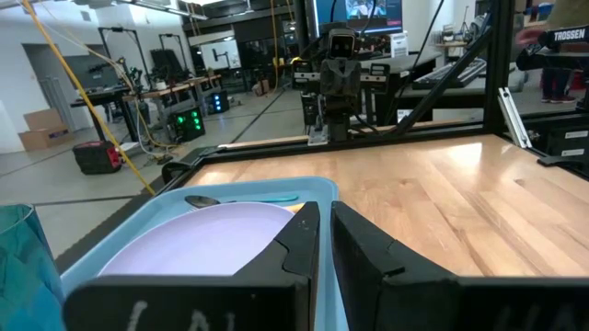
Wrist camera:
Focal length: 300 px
**Question:** Can you tell how far the spot at column 18, row 131 is from the camera (metres)?
**Answer:** 4.95

**Question:** Tell me the distance from the viewpoint to the spot at column 256, row 221. (in metres)
**Answer:** 0.45

**Question:** Does the spot at column 255, row 30 lie farther from the camera than the spot at column 152, row 134? (Y/N)
**Answer:** Y

**Question:** Distance, the spot at column 18, row 131 to the spot at column 361, row 163 (metres)?
**Answer:** 6.47

